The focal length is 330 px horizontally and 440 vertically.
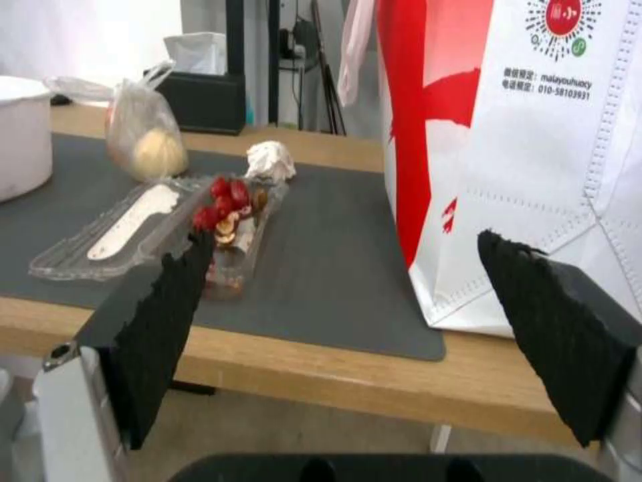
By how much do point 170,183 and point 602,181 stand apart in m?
0.453

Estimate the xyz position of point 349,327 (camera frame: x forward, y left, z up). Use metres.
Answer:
(0.283, -0.024, -0.056)

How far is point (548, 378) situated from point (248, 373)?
0.653ft

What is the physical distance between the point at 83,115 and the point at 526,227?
88.3cm

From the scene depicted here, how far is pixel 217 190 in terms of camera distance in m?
0.395

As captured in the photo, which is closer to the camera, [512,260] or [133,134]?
[512,260]

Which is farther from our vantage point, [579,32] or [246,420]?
[246,420]

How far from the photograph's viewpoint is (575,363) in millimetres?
83

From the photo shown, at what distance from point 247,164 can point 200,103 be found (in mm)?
226

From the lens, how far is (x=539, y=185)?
0.784 ft

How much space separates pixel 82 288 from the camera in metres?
0.290

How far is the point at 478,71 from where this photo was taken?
0.231 meters

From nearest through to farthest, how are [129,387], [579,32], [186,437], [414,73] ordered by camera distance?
1. [129,387]
2. [579,32]
3. [414,73]
4. [186,437]

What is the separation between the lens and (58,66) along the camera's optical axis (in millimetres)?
851

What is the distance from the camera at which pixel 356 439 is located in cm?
116.7

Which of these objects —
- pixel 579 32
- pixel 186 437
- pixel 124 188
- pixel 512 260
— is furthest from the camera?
pixel 186 437

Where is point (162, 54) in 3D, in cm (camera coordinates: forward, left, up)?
(81.8, 40.5, 35.4)

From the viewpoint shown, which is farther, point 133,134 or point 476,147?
point 133,134

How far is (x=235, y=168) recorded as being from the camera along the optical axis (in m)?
0.551

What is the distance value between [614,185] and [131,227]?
0.438m

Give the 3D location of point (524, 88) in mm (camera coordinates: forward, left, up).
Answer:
(226, -142, 80)

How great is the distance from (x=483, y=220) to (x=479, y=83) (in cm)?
7.7

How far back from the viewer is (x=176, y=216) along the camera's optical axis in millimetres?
355
